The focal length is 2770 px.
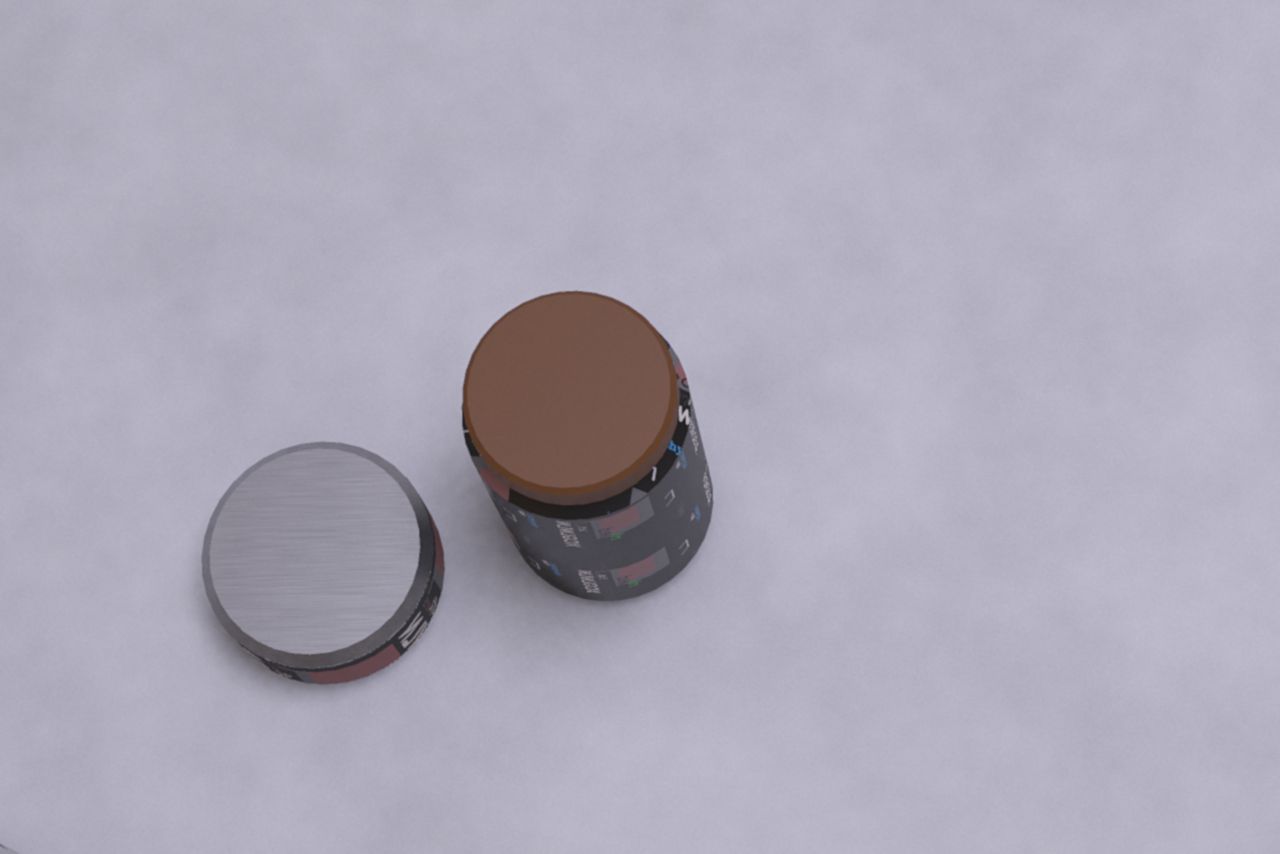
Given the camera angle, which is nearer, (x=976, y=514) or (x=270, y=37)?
(x=976, y=514)

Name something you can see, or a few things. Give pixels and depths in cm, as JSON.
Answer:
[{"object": "can", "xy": [323, 563], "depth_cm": 99.7}]

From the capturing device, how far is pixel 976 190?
105.5 centimetres

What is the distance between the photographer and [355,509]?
3.287ft

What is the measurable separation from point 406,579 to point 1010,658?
21.9cm

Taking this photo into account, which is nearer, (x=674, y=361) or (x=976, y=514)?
(x=674, y=361)

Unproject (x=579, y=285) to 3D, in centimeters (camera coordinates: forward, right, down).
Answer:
(105.8, -2.3, -5.4)

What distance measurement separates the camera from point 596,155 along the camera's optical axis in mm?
1075

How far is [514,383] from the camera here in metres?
0.907

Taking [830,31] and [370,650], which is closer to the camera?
[370,650]

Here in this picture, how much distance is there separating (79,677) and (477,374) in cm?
22.4

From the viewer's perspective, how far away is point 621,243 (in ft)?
3.485

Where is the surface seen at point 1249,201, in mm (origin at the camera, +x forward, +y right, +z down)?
(1043, 230, -85)

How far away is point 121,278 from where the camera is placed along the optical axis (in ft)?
3.536

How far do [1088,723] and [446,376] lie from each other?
27.3cm

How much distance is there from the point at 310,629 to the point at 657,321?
179 mm

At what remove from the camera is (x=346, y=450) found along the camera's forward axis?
3.313ft

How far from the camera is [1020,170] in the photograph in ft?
3.464
